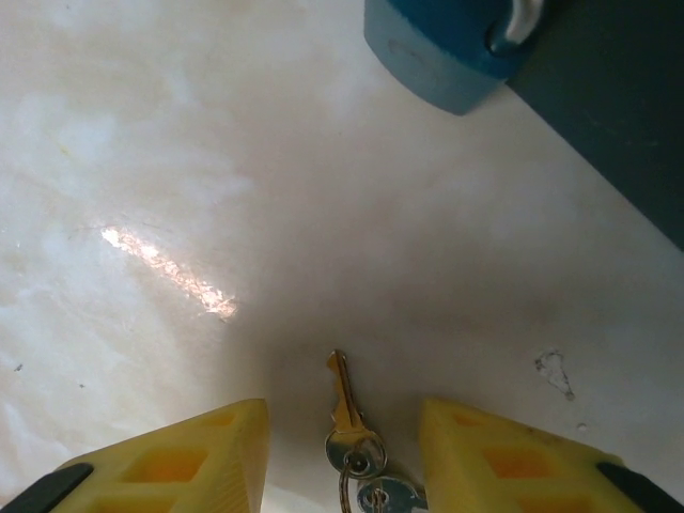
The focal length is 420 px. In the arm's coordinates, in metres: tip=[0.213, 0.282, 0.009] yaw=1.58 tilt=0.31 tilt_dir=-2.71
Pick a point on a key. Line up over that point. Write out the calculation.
Key: at (340, 390)
Spot straight below the gripper: (345, 419)
Offset right in the picture ≈ -0.001 m
Offset up in the picture ≈ 0.006 m
Picture right, in the arm's axes = (cos(yaw), sin(yaw)) = (cos(1.58), sin(1.58)) = (-0.009, 1.000)
Picture up, in the arm's axes = (-sin(yaw), cos(yaw)) = (-1.000, -0.009)
Move = offset right × picture right + offset up × picture up = -0.001 × (-0.009, 1.000) + 0.006 × (-1.000, -0.009) = (-0.006, -0.001) m
Goal = tip + move = (0.213, 0.282) + (-0.006, -0.001) = (0.207, 0.281) m
Distance to move = √((-0.006)² + (-0.001)²) = 0.006 m
Already lined up (within 0.02 m)? 0.006 < 0.02, so yes
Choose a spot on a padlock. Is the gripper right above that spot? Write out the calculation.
Padlock: at (449, 55)
Spot straight below the gripper: (345, 419)
Offset right in the picture ≈ 0.018 m
Offset up in the picture ≈ 0.068 m
Picture right, in the arm's axes = (cos(yaw), sin(yaw)) = (cos(1.58), sin(1.58)) = (-0.009, 1.000)
Picture up, in the arm's axes = (-sin(yaw), cos(yaw)) = (-1.000, -0.009)
Move = offset right × picture right + offset up × picture up = 0.018 × (-0.009, 1.000) + 0.068 × (-1.000, -0.009) = (-0.068, 0.017) m
Goal = tip + move = (0.213, 0.282) + (-0.068, 0.017) = (0.145, 0.299) m
Distance to move = √((-0.068)² + 0.017²) = 0.070 m
Lined up (within 0.02 m)? 0.070 ≥ 0.02, so no
